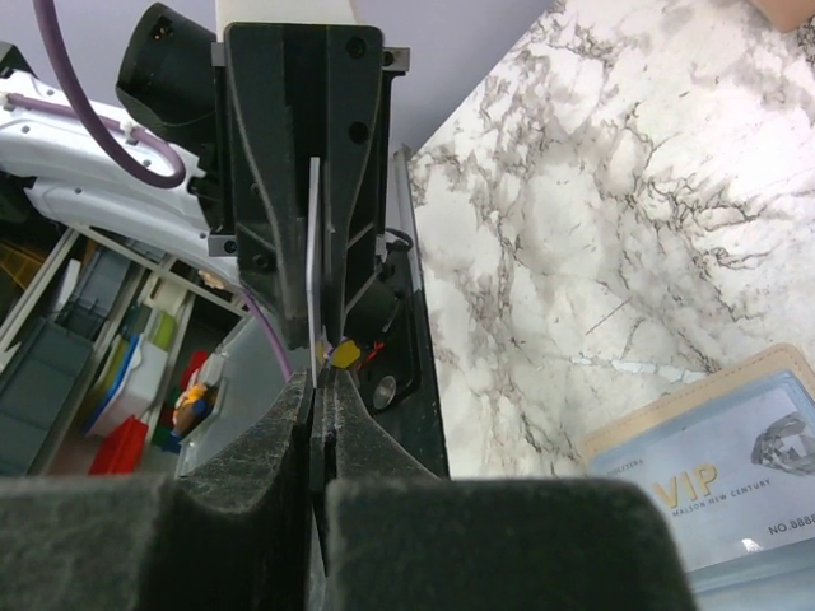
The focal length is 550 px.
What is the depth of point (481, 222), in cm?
47.9
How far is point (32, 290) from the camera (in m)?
2.283
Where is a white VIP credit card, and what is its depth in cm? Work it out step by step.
Position in the image: (737, 476)
Endpoints: (701, 419), (748, 553)
Span in pixels = √((748 − 701)² + (553 − 419)²) = 142 px
True span ≈ 5.4 cm
Distance from the camera = focal length × true span ÷ span in pixels = 550 × 5.4 ÷ 142 = 20.9 cm
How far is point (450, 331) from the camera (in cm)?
44.2
